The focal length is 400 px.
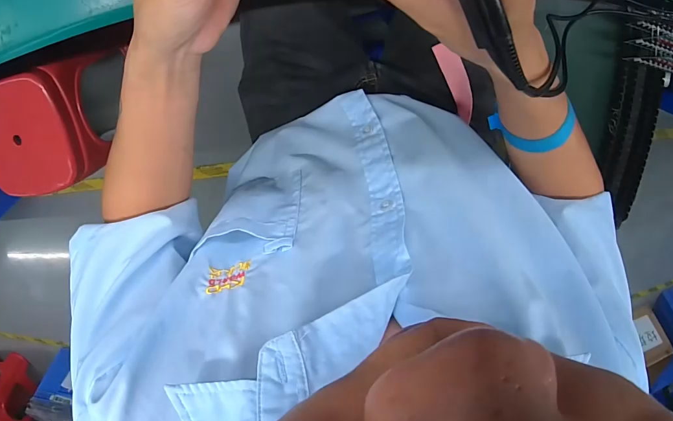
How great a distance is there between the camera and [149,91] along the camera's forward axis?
25.2 cm

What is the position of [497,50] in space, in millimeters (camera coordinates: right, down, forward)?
(88, -79, 186)

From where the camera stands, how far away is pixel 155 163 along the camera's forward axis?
307 mm

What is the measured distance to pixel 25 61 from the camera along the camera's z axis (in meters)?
0.645

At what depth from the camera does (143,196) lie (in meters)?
0.327

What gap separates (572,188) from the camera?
0.331 metres

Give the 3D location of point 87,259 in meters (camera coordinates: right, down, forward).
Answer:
(-0.219, 0.047, 0.305)

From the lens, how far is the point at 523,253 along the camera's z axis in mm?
283

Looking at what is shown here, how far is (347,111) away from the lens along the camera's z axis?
0.409m

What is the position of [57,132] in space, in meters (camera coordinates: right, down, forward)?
(-0.528, -0.148, 0.616)

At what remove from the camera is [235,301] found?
270mm

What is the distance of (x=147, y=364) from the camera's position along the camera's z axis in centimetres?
22.6
